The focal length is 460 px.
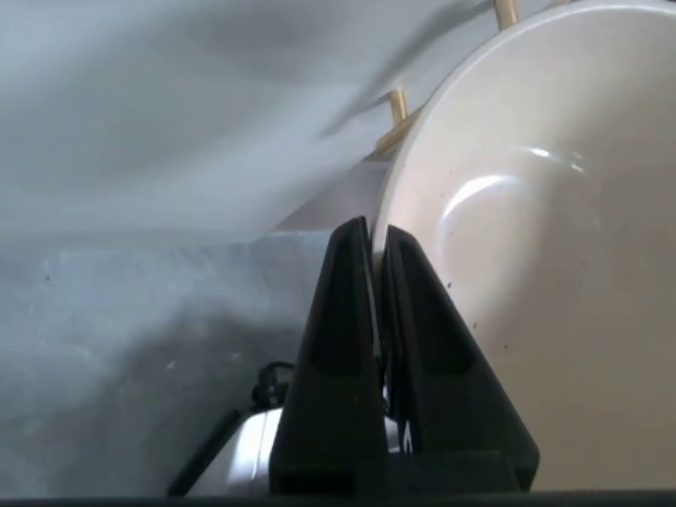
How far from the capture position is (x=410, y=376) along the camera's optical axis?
7.9cm

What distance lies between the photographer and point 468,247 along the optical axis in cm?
16.2

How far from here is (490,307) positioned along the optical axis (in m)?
0.165

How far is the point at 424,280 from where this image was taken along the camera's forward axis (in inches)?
3.80

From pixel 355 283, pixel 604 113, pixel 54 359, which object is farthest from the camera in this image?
pixel 54 359

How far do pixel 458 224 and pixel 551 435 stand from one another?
0.077m

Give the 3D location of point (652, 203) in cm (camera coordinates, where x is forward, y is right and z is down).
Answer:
(16.0, 11.1, -1.8)

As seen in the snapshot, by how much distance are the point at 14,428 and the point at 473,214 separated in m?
0.751

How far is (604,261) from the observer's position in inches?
6.60

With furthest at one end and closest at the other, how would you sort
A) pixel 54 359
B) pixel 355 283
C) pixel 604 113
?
pixel 54 359, pixel 604 113, pixel 355 283

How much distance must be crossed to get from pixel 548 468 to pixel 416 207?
93 millimetres

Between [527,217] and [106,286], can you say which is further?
[106,286]

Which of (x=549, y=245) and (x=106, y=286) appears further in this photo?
(x=106, y=286)

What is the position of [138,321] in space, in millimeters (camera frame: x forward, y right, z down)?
(730, -317, 109)

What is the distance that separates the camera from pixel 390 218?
11.4 cm

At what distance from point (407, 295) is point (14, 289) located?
2.400 feet

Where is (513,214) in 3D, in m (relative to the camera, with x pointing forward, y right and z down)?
(0.165, 0.063, -0.014)

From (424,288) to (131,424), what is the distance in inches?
29.90

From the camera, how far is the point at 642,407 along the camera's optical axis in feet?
0.497

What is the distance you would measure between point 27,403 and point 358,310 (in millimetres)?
751

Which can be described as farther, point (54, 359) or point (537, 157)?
point (54, 359)

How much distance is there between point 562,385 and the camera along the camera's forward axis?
16.1 centimetres

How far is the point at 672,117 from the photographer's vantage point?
5.75 inches
